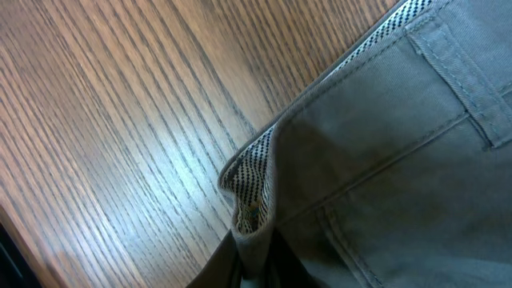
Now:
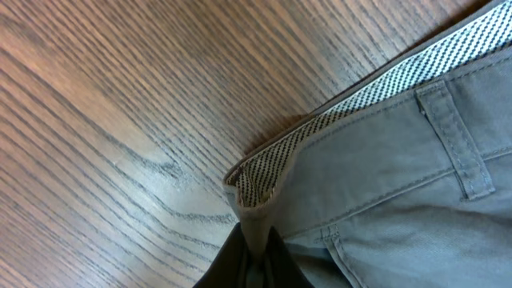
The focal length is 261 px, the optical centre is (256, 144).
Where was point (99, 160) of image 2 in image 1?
[219, 130]
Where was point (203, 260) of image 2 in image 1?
hidden
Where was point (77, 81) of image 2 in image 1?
[229, 50]
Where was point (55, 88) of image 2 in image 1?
[205, 52]
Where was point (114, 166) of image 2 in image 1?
[232, 140]
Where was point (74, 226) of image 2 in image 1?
[169, 185]
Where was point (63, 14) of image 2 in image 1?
out of view
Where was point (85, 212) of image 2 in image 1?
[185, 175]
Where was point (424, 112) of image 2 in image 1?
moved
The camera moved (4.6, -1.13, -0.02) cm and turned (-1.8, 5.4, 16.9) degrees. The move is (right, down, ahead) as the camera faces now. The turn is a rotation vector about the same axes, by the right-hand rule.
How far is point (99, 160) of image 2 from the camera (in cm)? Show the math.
Match in image 1: (219, 130)
Lens distortion: small
With the camera's turn undone = (219, 130) rotated by (1.8, -5.4, -16.9) degrees = (190, 137)
Parallax in x = 190 − 99 = 91 px
Pixels from centre = 190 − 256 = -66 px
Depth = (focal length × move right − pixels from centre × move ahead) ÷ parallax = (261 × 4.6 − (-66) × (-0.02)) ÷ 91 = (1200.6 − 1.32) ÷ 91 = 1199.28 ÷ 91 = 13.2 cm
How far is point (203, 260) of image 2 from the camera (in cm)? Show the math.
Match in image 1: hidden, so can't triangulate
Depth ≈ 14.1 cm
